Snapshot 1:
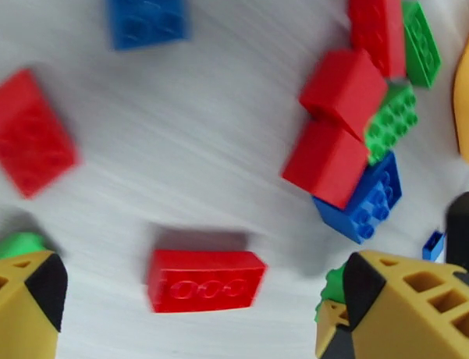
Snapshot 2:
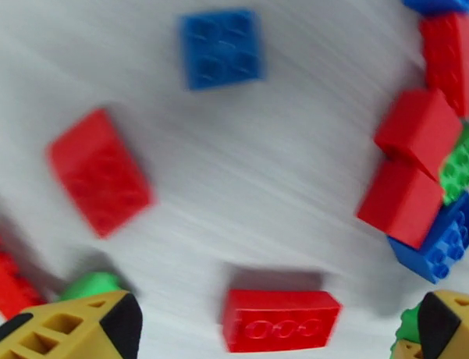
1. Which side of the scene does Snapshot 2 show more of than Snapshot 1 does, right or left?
left
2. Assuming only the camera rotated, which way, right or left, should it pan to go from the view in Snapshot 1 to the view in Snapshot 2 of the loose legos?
left
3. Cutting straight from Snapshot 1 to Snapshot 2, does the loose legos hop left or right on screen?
right
